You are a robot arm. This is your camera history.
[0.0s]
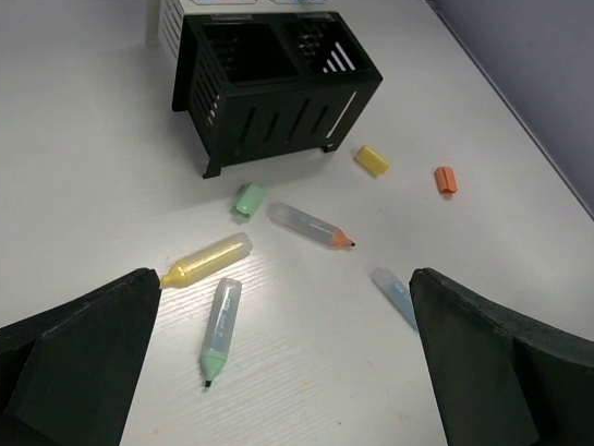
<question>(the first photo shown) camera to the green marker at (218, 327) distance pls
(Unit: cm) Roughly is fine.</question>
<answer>Roughly 39 cm from the viewpoint.</answer>
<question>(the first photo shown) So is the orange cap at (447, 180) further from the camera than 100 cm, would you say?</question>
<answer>No.</answer>
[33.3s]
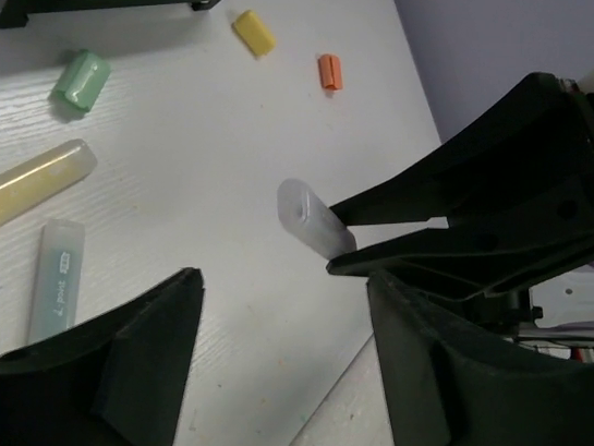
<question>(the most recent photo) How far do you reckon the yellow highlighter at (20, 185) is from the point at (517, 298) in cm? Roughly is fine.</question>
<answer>I'd say 49 cm.</answer>
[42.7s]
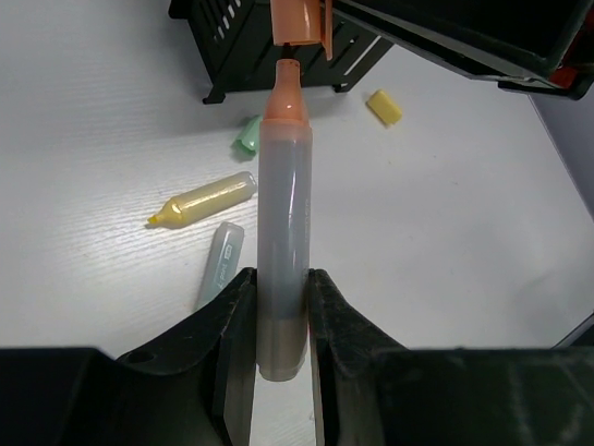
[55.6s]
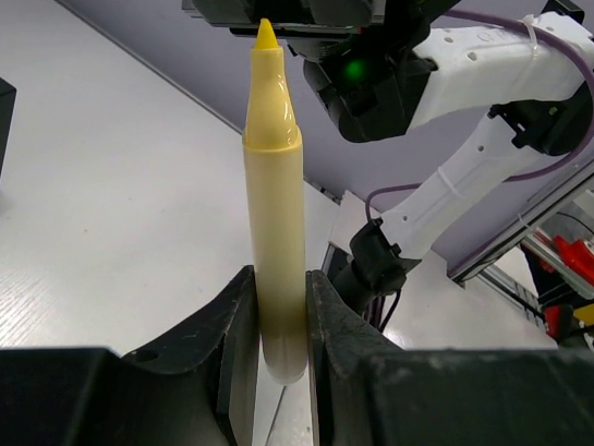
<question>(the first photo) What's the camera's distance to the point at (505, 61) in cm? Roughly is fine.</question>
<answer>It's roughly 81 cm from the lens.</answer>
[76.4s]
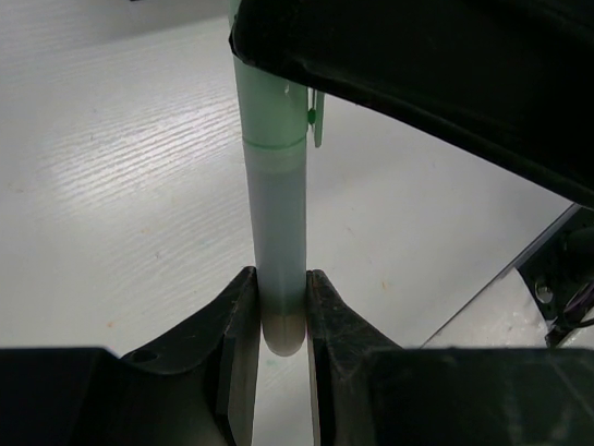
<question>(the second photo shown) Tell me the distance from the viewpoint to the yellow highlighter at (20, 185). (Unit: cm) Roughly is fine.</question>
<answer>That's 25 cm.</answer>
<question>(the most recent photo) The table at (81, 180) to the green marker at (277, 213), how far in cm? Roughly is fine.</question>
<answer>~25 cm</answer>
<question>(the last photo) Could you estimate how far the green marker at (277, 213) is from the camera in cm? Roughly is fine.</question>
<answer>I'd say 10 cm.</answer>
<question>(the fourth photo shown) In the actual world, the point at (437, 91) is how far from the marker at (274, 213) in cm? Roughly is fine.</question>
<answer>Around 24 cm, point to point.</answer>
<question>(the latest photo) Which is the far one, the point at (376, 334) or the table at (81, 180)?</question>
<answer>That would be the table at (81, 180).</answer>
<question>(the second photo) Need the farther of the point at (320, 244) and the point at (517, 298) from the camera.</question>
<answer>The point at (517, 298), I'd say.</answer>
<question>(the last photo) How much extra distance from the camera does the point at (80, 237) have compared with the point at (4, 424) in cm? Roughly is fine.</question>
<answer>The gap is 26 cm.</answer>
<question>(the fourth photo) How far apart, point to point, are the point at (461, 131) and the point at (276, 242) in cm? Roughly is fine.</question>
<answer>Approximately 74 cm.</answer>
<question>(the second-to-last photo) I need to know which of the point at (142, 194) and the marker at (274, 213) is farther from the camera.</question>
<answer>the point at (142, 194)</answer>
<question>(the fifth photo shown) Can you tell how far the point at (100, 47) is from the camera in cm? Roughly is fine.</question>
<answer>Estimated at 33 cm.</answer>
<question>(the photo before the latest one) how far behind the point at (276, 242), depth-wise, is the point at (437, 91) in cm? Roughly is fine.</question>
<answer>Looks like 19 cm.</answer>
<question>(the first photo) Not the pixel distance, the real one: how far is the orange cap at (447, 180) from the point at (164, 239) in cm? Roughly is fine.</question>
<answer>Roughly 39 cm.</answer>
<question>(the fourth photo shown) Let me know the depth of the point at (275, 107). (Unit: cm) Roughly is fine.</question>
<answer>Maybe 10 cm.</answer>
